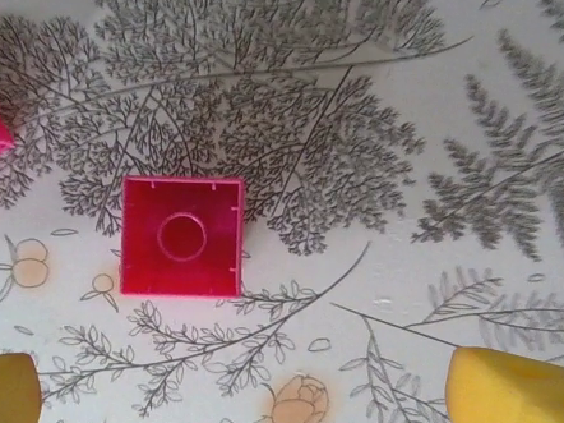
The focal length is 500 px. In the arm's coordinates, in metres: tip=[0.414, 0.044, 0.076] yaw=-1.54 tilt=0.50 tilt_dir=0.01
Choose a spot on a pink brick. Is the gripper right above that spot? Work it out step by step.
Pink brick: pixel (184, 237)
Going straight down, the gripper lands at: (239, 313)
Offset right in the picture ≈ -0.014 m
Offset up in the picture ≈ 0.024 m
Picture right, in the arm's axes = (cos(yaw), sin(yaw)) = (cos(-1.54), sin(-1.54)) = (0.031, -1.000)
Picture up, in the arm's axes = (-sin(yaw), cos(yaw)) = (1.000, 0.031)
Move = offset right × picture right + offset up × picture up = -0.014 × (0.031, -1.000) + 0.024 × (1.000, 0.031) = (0.024, 0.015) m
New position = tip + move = (0.414, 0.044) + (0.024, 0.015) = (0.438, 0.059) m
Distance to move = √(0.024² + 0.015²) = 0.028 m
Lined up (within 0.02 m)? 0.028 ≥ 0.02, so no
